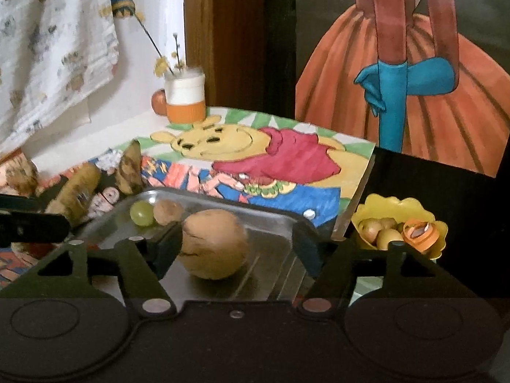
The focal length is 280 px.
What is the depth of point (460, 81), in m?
0.45
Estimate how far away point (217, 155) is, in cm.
39.7
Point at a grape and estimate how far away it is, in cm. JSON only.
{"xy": [142, 212], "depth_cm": 25.5}
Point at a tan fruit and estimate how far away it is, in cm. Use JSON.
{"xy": [214, 244], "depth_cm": 16.1}
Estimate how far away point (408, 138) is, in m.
0.57
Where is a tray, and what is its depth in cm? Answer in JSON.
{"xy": [271, 223], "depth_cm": 23.9}
